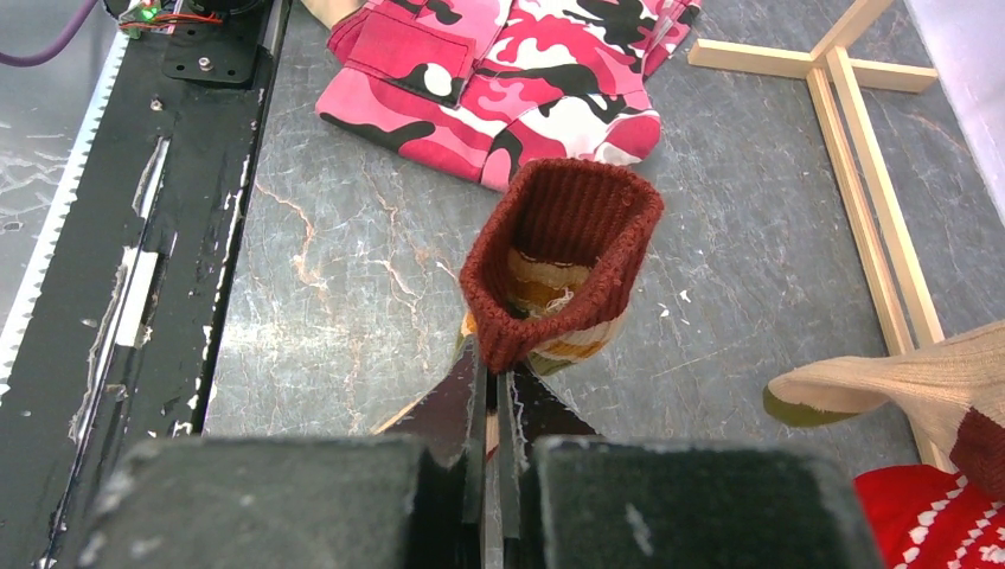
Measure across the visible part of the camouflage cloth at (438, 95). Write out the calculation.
Real span ≈ 28.1 cm
Endpoints: (322, 95), (647, 95)
Apparent span = 647 - 322 = 325 px
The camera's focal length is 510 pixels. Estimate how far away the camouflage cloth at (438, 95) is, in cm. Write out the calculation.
Distance = focal length * real span / apparent span = 510 * 28.1 / 325 = 44.1 cm
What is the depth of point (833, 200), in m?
0.483
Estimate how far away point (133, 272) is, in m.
0.360
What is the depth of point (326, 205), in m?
0.405
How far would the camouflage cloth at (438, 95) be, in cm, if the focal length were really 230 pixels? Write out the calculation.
Distance = focal length * real span / apparent span = 230 * 28.1 / 325 = 19.9 cm
